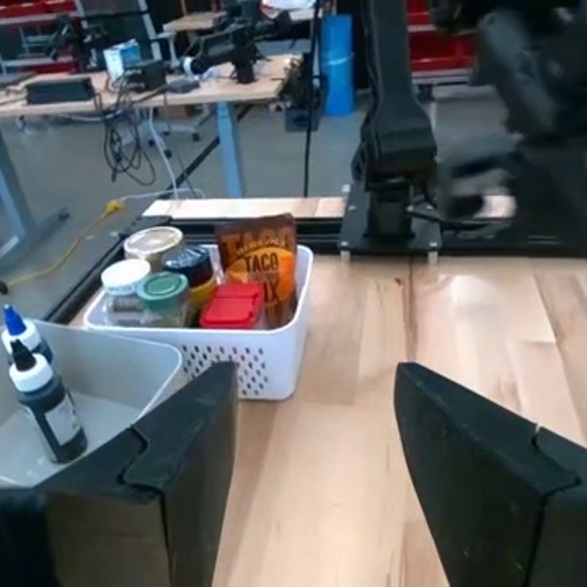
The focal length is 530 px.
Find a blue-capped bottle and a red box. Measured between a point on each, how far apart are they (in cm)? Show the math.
Blue-capped bottle: pixel (18, 331), depth ≈ 42.7 cm
Red box: pixel (232, 312), depth ≈ 45.3 cm
Gap in the image plane ≈ 17.2 cm
Depth gap = 45.3 − 42.7 = 2.6 cm
Straight-line distance = √(gap in the image plane² + depth gap²) = √(17.2² + 2.6²) = 17.4 cm
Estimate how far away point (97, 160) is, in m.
3.833
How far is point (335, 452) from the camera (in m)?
0.423
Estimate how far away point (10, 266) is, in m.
2.648
